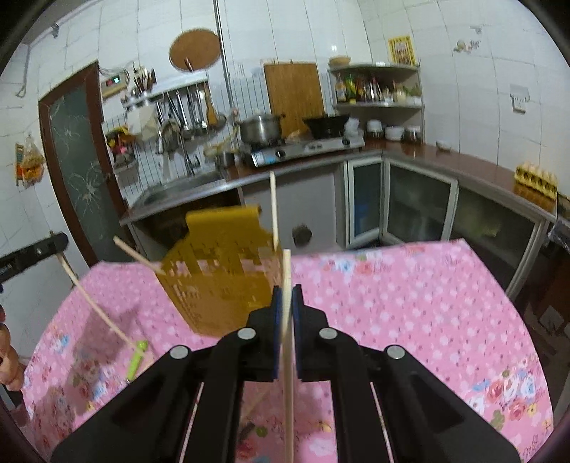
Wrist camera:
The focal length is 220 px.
Input: Between the spot at x=316, y=131 and the spot at x=158, y=210, what's closest to the camera?
Output: the spot at x=158, y=210
Input: What depth would a depth sensor at the camera report for the spot at x=116, y=166 in m?
Output: ~1.02 m
Input: If you measured straight from the spot at x=331, y=204 to the spot at x=316, y=131 with a ruler, what would you get in m?
Output: ~0.47 m
Input: Would you say the spot at x=204, y=72 lies more than 2 m from where the camera is? Reply YES or NO.
Output: NO
